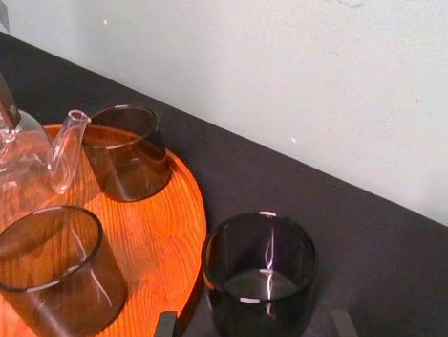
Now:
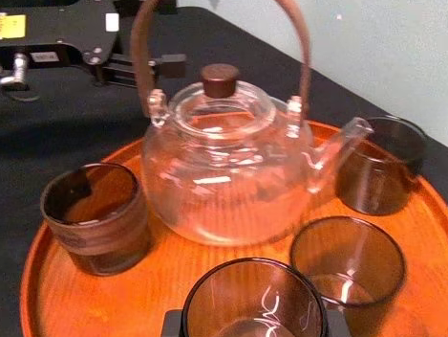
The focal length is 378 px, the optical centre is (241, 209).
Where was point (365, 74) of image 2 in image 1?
[142, 72]
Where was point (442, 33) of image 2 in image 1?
[180, 25]
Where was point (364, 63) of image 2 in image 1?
[138, 63]
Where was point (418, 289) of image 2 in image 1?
[165, 258]
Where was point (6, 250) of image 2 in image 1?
out of view
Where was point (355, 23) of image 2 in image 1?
[119, 26]
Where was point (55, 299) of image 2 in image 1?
out of view
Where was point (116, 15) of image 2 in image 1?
out of view
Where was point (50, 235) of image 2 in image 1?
out of view
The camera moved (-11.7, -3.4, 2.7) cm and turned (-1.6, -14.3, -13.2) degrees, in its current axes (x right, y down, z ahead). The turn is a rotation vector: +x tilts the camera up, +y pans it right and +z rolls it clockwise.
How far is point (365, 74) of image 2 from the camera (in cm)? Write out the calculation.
Same point in image 1: (142, 72)
Lens distortion: small
Without the rotation = (142, 72) rotated by (1.6, 14.3, 13.2) degrees = (272, 55)
Shift in x = 272 - 365 = -93 px
Pixels from centre = 272 - 241 = 31 px
Depth = (focal length · move right - pixels from centre · move ahead) / shift = (378 · (-11.7) - 31 · 2.7) / (-93) = (-4422.6 - 83.7) / (-93) = -4506.3 / (-93) = 48.5 cm
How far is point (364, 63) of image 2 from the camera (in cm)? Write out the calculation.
Same point in image 1: (138, 63)
Lens distortion: small
Without the rotation = (138, 63) rotated by (1.6, 14.3, 13.2) degrees = (270, 46)
Shift in x = 270 - 364 = -94 px
Pixels from centre = 270 - 241 = 29 px
Depth = (focal length · move right - pixels from centre · move ahead) / shift = (378 · (-11.7) - 29 · 2.7) / (-94) = (-4422.6 - 78.3) / (-94) = -4500.9 / (-94) = 47.9 cm
